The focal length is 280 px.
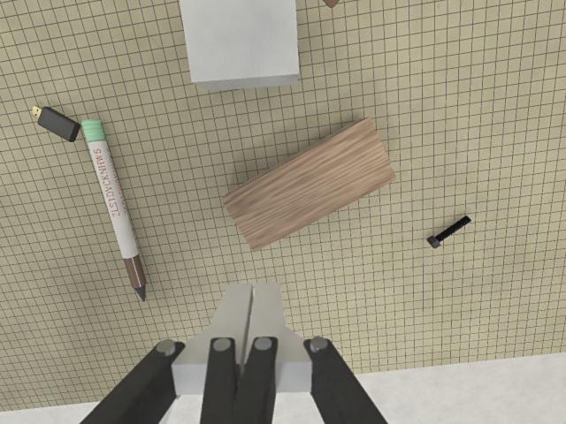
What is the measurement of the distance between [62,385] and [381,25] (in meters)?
0.415

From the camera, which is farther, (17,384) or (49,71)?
(17,384)

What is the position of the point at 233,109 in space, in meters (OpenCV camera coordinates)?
(-0.035, -0.073, 0.197)

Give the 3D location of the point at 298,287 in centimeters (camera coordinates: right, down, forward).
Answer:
(1.3, 6.5, 23.7)

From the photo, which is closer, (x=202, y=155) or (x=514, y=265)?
(x=202, y=155)

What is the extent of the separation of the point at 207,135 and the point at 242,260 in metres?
0.103

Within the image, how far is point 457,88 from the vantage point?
0.192 m

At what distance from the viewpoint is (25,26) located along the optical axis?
0.184 m

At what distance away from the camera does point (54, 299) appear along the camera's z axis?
243 millimetres

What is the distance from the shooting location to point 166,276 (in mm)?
235

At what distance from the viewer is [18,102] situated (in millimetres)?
198

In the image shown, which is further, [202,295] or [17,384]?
[17,384]

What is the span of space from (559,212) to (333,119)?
193 millimetres

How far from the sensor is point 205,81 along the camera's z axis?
0.523 feet

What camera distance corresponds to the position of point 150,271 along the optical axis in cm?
23.4

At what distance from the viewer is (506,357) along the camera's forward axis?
0.255m

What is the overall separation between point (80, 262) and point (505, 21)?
36.1 centimetres
